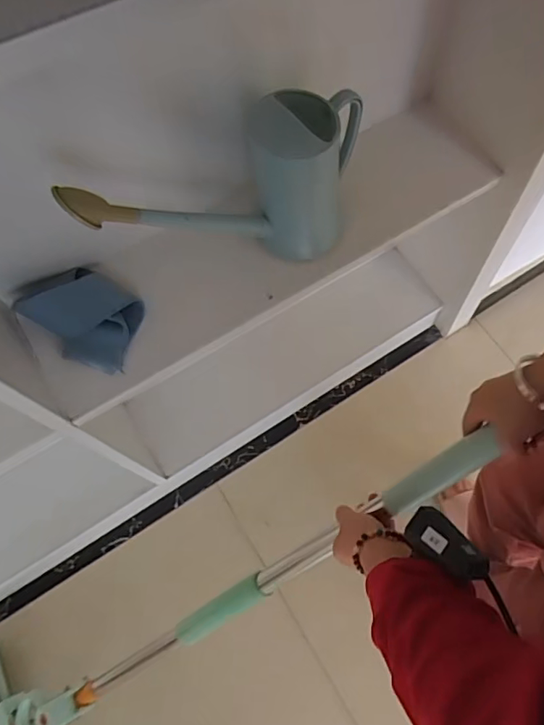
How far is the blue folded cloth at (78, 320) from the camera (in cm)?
72.9
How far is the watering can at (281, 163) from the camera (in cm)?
69.3
